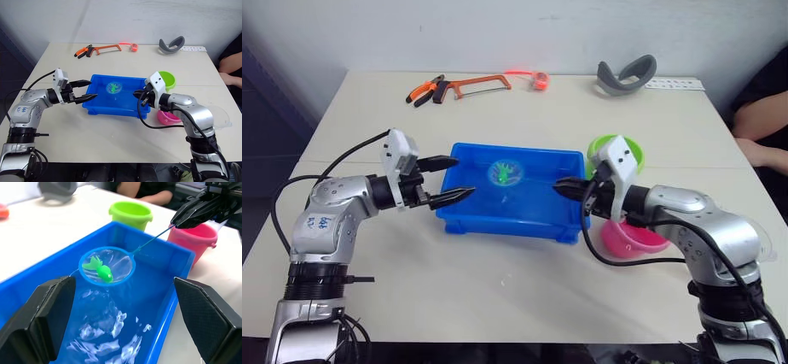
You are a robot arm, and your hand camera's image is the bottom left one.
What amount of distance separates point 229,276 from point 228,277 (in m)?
0.011

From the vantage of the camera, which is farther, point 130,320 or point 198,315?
point 130,320

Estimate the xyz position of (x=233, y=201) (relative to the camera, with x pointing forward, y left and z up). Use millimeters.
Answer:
(204, -158, 101)

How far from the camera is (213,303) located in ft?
0.204

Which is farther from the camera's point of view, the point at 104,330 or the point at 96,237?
the point at 96,237

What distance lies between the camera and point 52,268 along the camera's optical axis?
0.706ft

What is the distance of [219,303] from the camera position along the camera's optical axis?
0.062m

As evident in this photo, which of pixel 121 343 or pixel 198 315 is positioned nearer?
pixel 198 315

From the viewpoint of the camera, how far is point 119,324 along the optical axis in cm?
21.4

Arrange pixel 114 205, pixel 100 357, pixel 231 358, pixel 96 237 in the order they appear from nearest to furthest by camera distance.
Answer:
pixel 231 358, pixel 100 357, pixel 96 237, pixel 114 205

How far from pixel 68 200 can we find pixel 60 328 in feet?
2.152

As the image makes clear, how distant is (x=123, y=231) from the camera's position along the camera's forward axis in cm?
33.1

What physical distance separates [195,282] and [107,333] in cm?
15.8

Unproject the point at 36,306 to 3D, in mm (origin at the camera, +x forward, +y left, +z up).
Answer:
(58, 33, -13)

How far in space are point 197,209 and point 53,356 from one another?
228mm

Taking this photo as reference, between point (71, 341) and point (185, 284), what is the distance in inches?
6.59

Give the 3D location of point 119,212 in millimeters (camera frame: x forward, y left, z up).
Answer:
(359, 4, 148)

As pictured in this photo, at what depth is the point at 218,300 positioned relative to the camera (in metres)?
0.063

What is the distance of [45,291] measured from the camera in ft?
0.217

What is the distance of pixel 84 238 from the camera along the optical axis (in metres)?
0.249

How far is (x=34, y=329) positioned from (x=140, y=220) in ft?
1.173

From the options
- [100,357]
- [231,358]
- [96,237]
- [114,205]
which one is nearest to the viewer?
[231,358]

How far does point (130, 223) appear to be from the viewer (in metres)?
0.362
